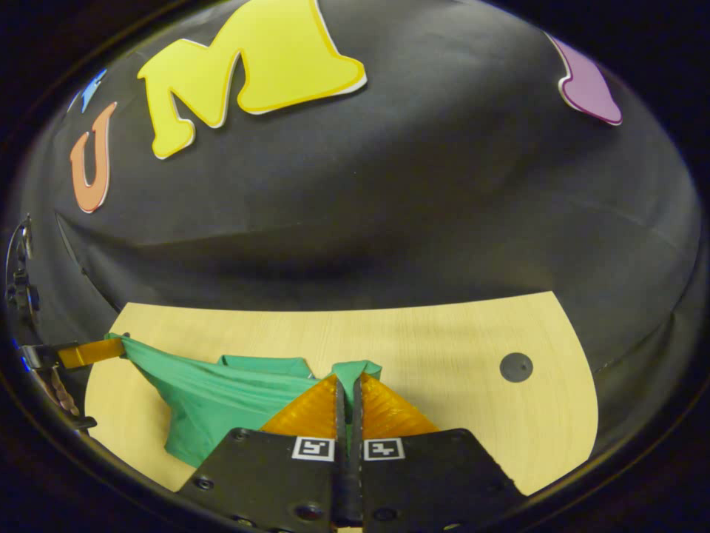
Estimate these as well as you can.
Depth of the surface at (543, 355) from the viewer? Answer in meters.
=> ~0.250 m.
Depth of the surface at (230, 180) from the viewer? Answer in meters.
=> ~0.272 m.
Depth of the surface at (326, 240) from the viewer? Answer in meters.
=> ~0.336 m.
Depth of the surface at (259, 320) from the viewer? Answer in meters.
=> ~0.398 m.
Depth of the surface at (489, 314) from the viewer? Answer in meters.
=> ~0.340 m.
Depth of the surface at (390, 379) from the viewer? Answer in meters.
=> ~0.282 m.
